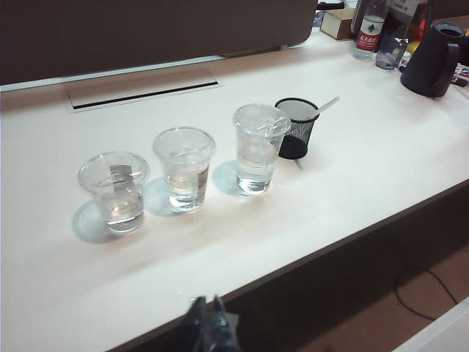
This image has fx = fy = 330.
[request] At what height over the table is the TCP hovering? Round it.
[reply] approximately 35 cm
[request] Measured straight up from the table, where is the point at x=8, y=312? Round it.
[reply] approximately 0 cm
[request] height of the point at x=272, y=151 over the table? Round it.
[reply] approximately 11 cm
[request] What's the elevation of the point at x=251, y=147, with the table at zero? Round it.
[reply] approximately 12 cm
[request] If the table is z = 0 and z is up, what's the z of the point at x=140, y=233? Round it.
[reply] approximately 0 cm
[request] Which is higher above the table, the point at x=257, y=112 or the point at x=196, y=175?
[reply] the point at x=257, y=112
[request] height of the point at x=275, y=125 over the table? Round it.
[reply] approximately 15 cm
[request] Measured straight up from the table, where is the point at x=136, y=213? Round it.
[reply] approximately 3 cm
